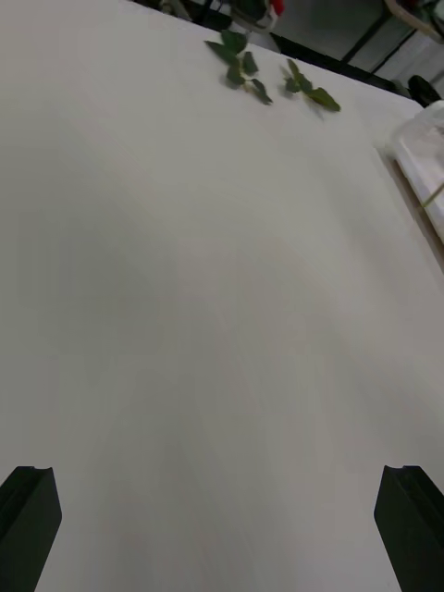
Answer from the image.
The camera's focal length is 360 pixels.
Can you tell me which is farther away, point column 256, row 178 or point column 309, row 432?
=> Point column 256, row 178 sits farther back.
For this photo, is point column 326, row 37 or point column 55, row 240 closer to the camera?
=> Point column 55, row 240 is closer to the camera.
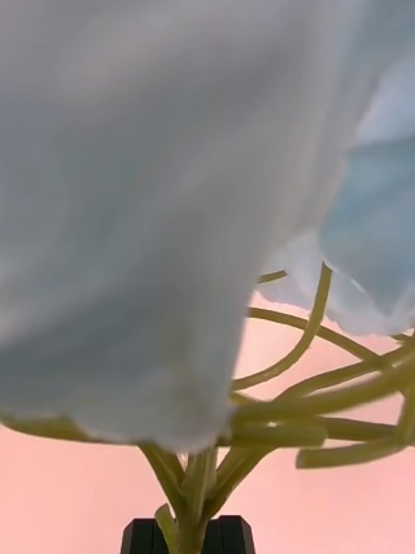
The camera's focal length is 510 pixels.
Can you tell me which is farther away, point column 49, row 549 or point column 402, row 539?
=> Point column 49, row 549 sits farther back.
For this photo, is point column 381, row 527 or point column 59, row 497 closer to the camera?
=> Point column 381, row 527 is closer to the camera.
